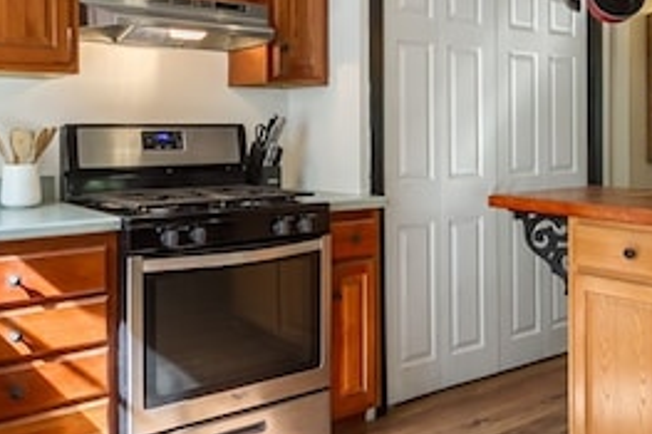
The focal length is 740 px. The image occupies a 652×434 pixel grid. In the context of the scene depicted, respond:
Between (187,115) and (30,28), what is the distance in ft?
2.78

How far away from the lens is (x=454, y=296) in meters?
3.51

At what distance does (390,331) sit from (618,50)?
7.15 feet

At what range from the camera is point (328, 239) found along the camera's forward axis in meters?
2.74

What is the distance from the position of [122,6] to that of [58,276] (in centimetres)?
92

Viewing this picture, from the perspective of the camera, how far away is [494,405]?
11.0ft

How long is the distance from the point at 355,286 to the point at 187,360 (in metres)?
0.81

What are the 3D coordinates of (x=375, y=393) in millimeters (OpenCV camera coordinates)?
(190, 694, 3091)

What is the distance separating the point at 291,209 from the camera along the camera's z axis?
2596mm

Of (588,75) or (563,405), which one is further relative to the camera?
(588,75)

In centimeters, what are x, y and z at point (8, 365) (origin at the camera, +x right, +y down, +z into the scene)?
(-90, 41, 210)

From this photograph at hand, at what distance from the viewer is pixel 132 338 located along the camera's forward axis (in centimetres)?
227

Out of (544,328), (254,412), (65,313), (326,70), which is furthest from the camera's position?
(544,328)

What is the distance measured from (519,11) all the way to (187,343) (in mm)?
2358

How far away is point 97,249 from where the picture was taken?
7.26ft

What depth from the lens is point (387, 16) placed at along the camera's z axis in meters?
3.09

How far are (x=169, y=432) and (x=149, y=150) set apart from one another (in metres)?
1.05

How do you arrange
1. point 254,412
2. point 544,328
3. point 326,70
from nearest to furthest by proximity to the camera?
1. point 254,412
2. point 326,70
3. point 544,328

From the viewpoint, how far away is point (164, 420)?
2364 millimetres

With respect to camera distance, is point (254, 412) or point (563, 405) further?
point (563, 405)

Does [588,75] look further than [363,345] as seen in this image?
Yes

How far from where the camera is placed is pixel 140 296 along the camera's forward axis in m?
2.27

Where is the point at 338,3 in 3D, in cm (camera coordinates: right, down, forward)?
(5, -90, 302)
